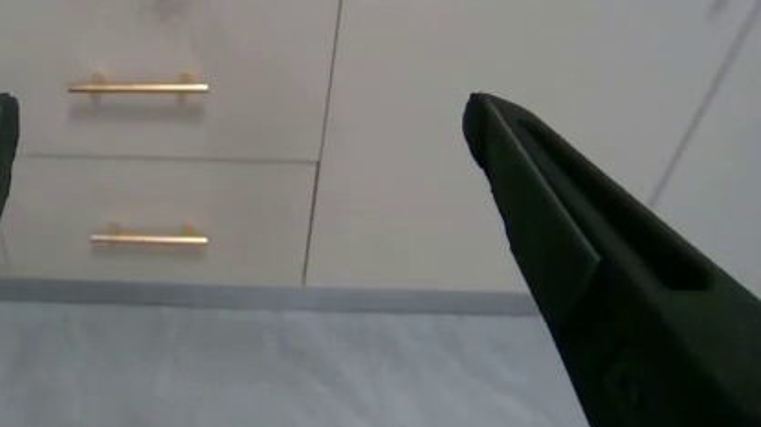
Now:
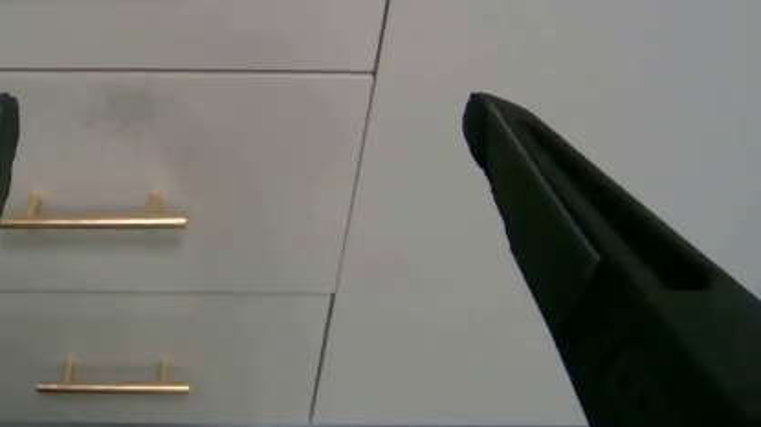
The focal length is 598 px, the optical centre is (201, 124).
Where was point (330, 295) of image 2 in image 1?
[316, 164]
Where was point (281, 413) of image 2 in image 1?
[280, 275]
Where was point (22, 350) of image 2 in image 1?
[79, 210]
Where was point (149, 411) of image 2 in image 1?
[175, 271]
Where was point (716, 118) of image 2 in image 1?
[596, 16]
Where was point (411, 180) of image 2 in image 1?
[373, 64]
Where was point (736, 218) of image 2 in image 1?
[624, 102]
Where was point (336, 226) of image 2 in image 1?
[319, 102]
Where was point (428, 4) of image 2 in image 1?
out of view
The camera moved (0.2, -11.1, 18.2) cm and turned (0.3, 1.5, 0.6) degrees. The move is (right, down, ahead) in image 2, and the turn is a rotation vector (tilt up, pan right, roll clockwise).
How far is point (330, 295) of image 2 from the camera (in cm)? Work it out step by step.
Match in image 1: (316, 164)
Lens distortion: small
Corrected for the turn = (316, 164) rotated by (-0.3, -1.5, -0.6) degrees = (300, 166)
Parallax in y = 166 - 295 = -129 px
Pixels from centre = 166 - 124 = 42 px
Depth = (focal length * move down - pixels from centre * move ahead) / parallax = (598 * (-11.1) - 42 * 18.2) / (-129) = (-6637.8 - 764.4) / (-129) = -7402.2 / (-129) = 57.4 cm
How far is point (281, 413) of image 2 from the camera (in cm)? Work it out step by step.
Match in image 1: (280, 275)
Lens distortion: small
Corrected for the turn = (280, 275) rotated by (-0.3, -1.5, -0.6) degrees = (266, 277)
Parallax in y = 277 - 413 = -136 px
Pixels from centre = 277 - 124 = 153 px
Depth = (focal length * move down - pixels from centre * move ahead) / parallax = (598 * (-11.1) - 153 * 18.2) / (-136) = (-6637.8 - 2784.6) / (-136) = -9422.4 / (-136) = 69.3 cm
